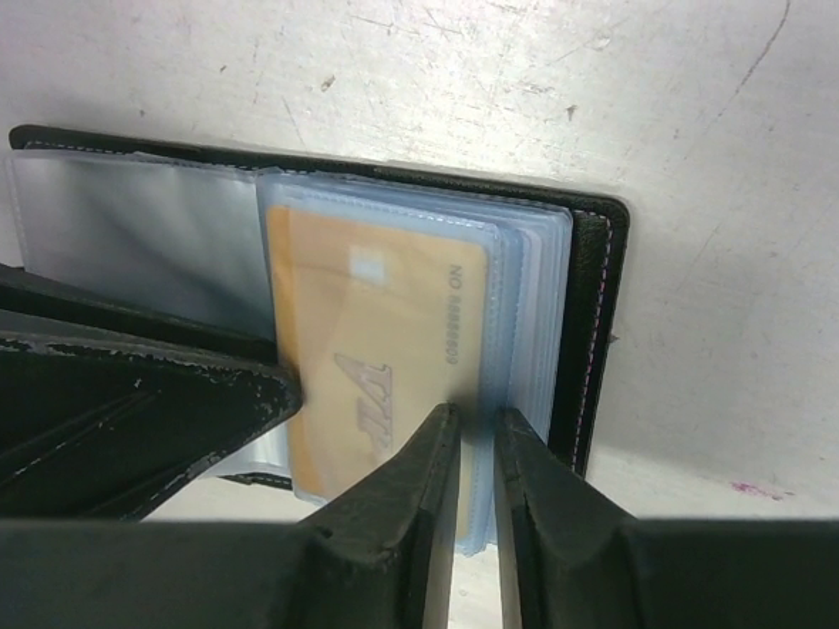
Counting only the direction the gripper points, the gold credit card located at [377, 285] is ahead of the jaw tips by 19 millimeters.
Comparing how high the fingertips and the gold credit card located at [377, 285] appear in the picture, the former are lower.
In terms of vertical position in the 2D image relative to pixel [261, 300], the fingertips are further down.
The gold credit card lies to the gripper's left.
